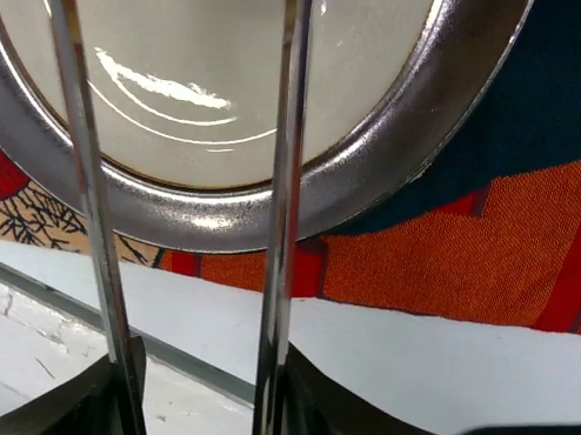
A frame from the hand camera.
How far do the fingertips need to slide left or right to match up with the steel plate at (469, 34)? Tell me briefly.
Just about 87 mm right.
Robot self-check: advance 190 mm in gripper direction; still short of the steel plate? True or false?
False.
